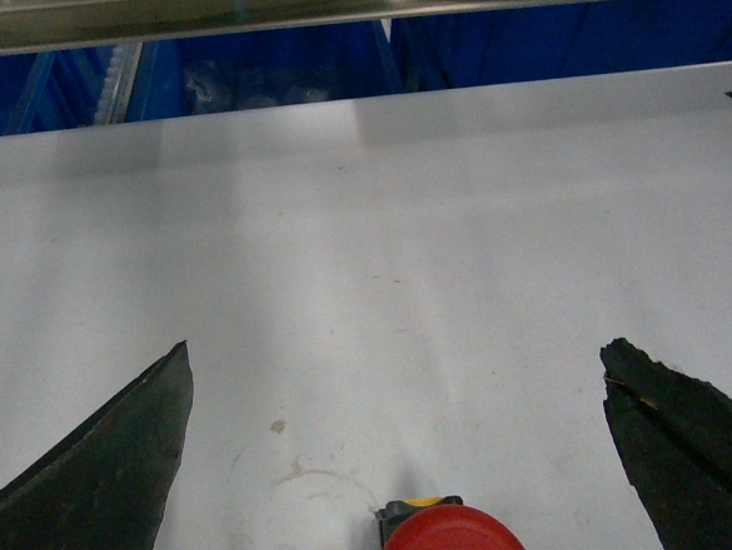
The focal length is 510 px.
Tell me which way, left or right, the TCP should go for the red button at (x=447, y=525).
right
